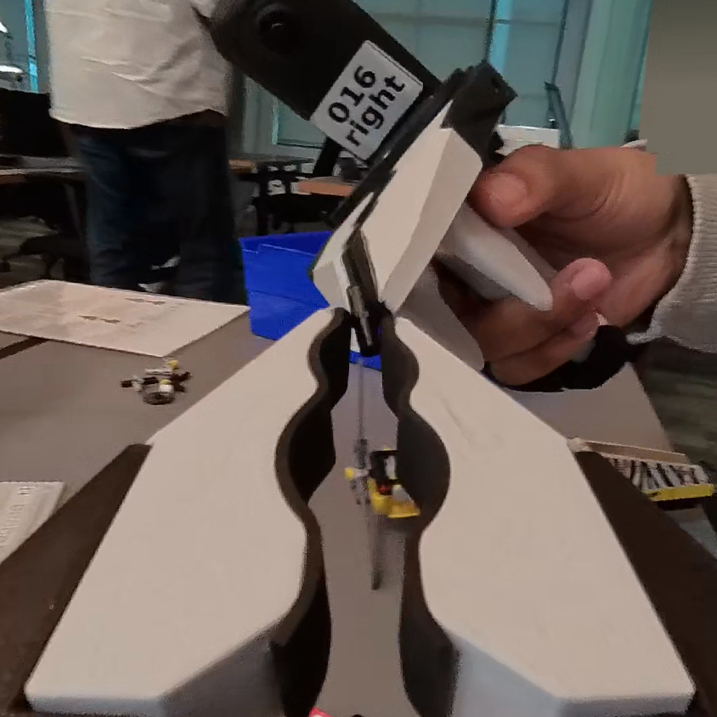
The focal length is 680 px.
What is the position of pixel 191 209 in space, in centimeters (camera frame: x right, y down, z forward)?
(-40.9, -36.2, 170.2)

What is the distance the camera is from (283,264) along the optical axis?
699 mm

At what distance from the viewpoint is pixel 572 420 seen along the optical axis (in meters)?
0.586

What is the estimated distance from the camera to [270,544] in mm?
80

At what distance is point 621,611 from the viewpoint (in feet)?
0.233

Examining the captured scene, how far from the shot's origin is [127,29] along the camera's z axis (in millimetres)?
1519

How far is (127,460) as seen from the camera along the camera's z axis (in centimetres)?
9.5

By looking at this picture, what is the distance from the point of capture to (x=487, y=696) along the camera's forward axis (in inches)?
2.66

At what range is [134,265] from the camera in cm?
175.2

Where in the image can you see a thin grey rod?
[359,453]

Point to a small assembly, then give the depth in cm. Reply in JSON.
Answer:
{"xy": [157, 383], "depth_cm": 58.4}

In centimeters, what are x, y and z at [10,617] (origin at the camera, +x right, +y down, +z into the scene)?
(-3.6, 2.7, 7.1)
